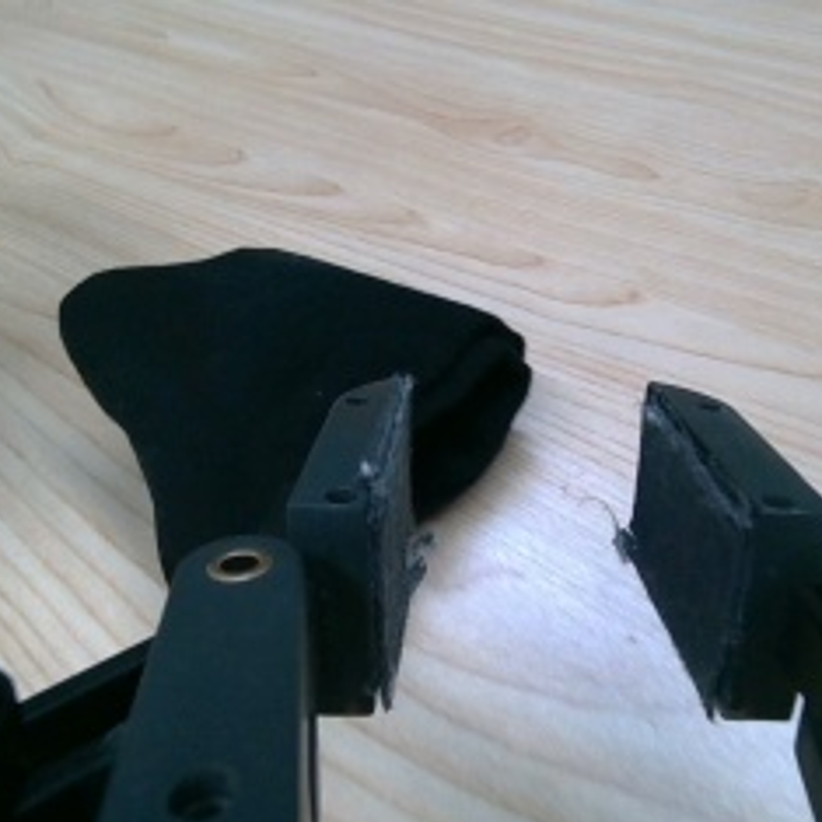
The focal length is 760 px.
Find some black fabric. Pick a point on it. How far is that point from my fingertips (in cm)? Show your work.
Where the fingertips would meet: pixel (524, 463), depth ≈ 11.2 cm
Black fabric: pixel (222, 344), depth ≈ 17.8 cm
Forward = object depth − fingertip depth = 17.8 − 11.2 = 6.6 cm
Right of the fingertips ≈ -6.6 cm
Down from the fingertips ≈ -2.4 cm
Distance = √(forward² + right² + down²) = √(6.6² + (-6.6)² + (-2.4)²) = 9.6 cm
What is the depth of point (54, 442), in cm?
21.3
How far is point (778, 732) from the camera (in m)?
0.147
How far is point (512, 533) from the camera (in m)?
0.180
